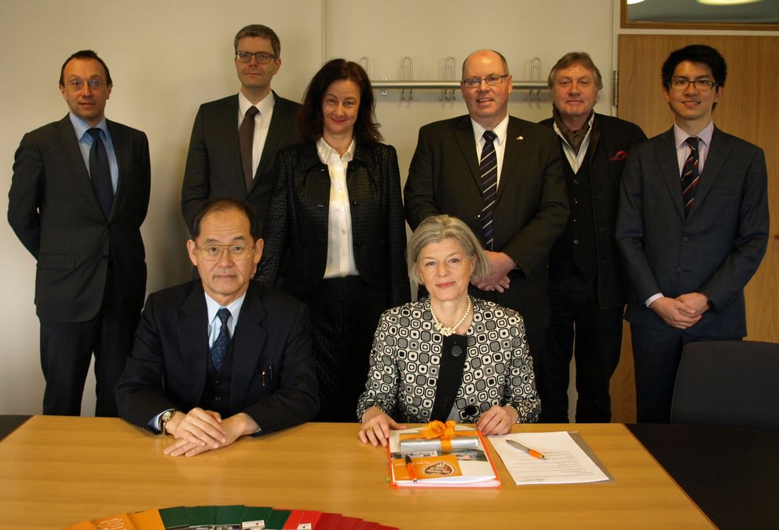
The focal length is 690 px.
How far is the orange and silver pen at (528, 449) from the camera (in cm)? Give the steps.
Opposite edges: (505, 439), (545, 459)
Real size across the view: about 10.9 cm
Apparent size = sqrt((545 - 505)^2 + (459 - 439)^2) = 45 px
Distance = focal length * real size / apparent size = 690 * 10.9 / 45 = 167.1 cm
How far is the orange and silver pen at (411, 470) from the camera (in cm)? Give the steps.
Opposite edges: (407, 455), (415, 482)
Real size across the view: about 6.5 cm
Apparent size = sqrt((415 - 407)^2 + (482 - 455)^2) = 28 px
Distance = focal length * real size / apparent size = 690 * 6.5 / 28 = 160.2 cm
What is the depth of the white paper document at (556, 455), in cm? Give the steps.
Opposite edges: (488, 437), (609, 479)
Real size across the view: about 30.5 cm
Apparent size = sqrt((609 - 488)^2 + (479 - 437)^2) = 128 px
Distance = focal length * real size / apparent size = 690 * 30.5 / 128 = 164.4 cm
